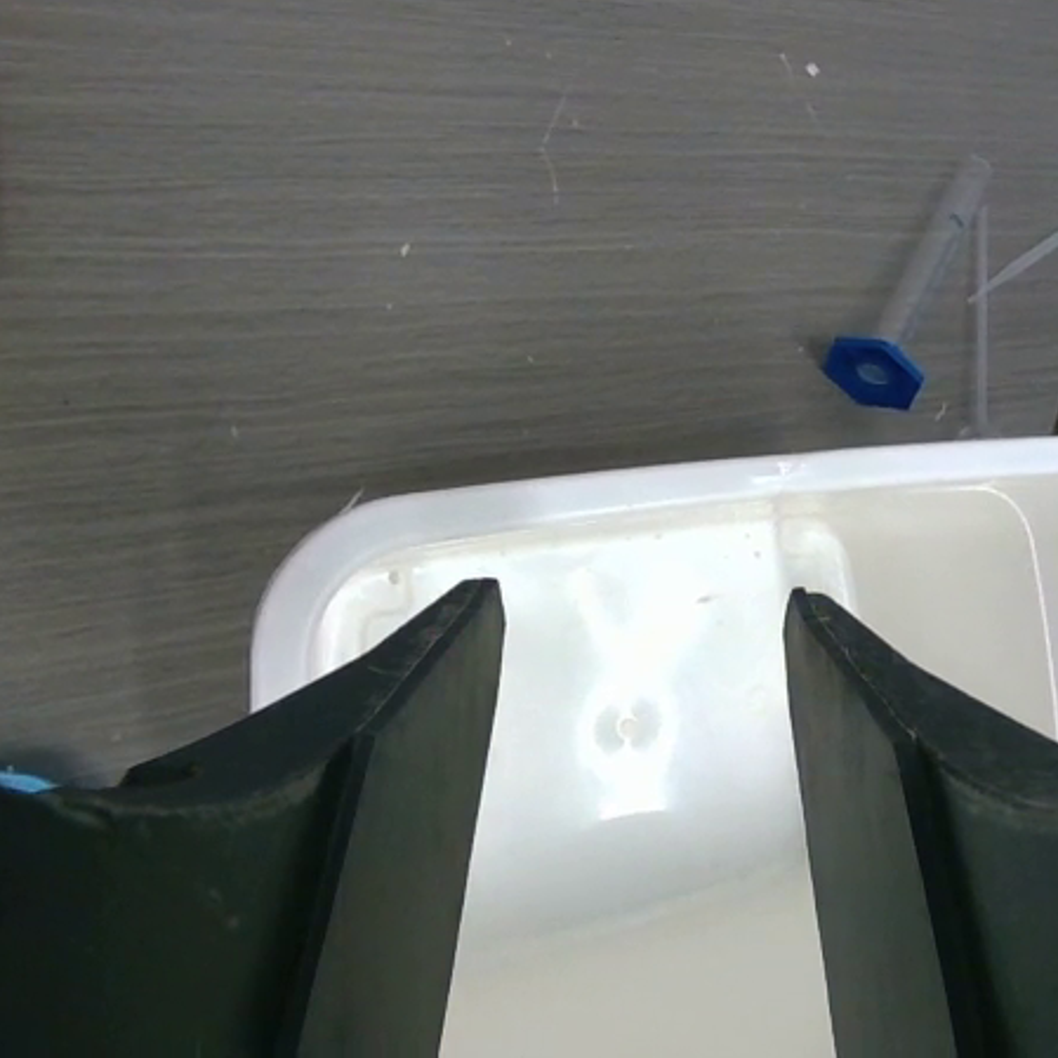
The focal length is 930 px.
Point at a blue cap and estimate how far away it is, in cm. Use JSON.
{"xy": [870, 368], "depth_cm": 49.7}
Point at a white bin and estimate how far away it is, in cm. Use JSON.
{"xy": [639, 906], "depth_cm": 45.6}
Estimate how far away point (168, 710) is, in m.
0.378
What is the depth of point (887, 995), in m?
0.086
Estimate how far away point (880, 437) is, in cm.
52.8
